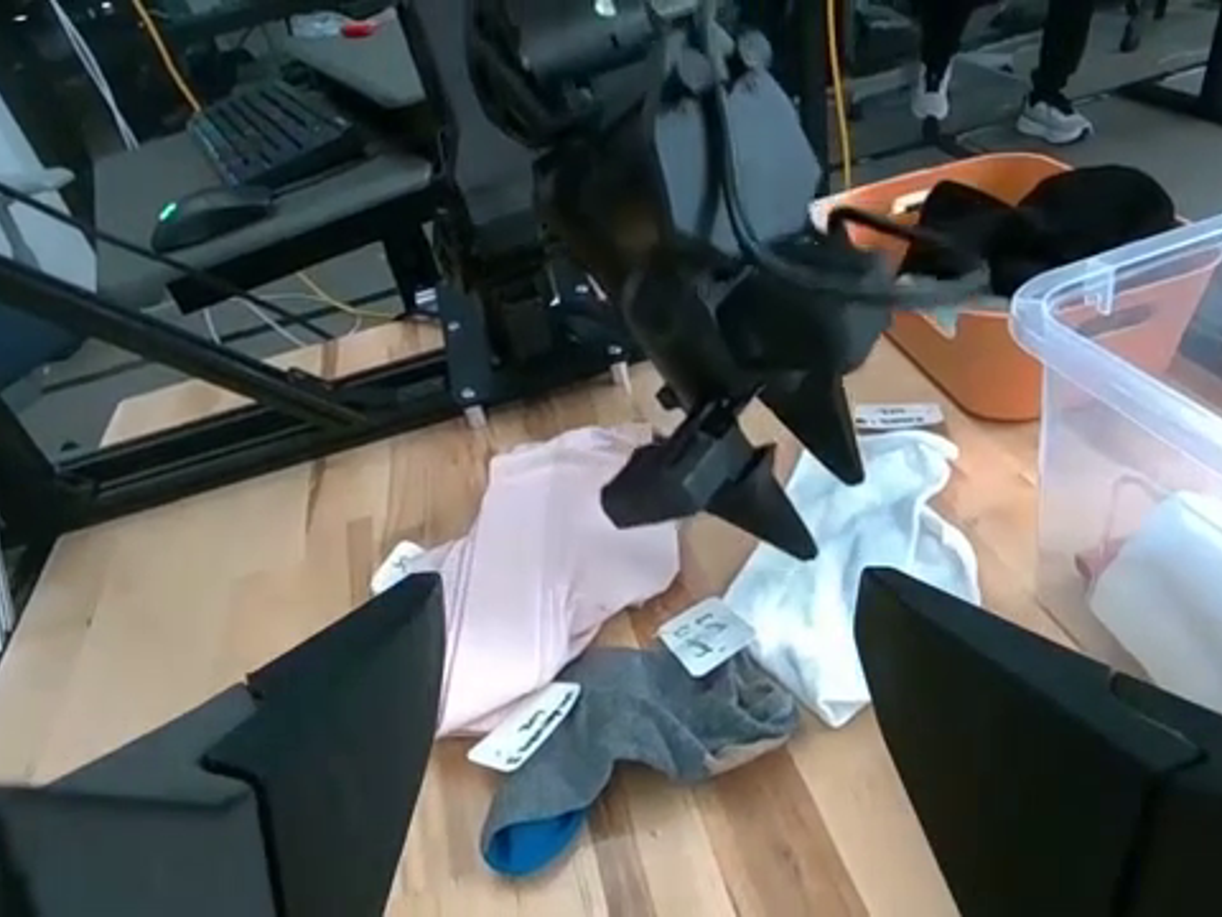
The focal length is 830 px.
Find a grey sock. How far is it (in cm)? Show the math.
Location: (681, 724)
Edges: (498, 793), (751, 663)
Apparent size = √((751 - 498)² + (793 - 663)²) = 284 px
True size ≈ 12.1 cm
Distance from the camera = focal length × true size / apparent size = 830 × 12.1 / 284 = 35.4 cm
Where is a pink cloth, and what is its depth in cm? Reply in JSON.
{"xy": [546, 569], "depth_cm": 40.8}
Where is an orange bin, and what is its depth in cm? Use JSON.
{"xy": [981, 368], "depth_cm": 45.4}
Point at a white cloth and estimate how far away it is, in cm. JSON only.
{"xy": [871, 520], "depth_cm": 42.5}
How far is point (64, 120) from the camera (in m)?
3.182
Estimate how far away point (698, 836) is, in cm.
32.0
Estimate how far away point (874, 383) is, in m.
0.528
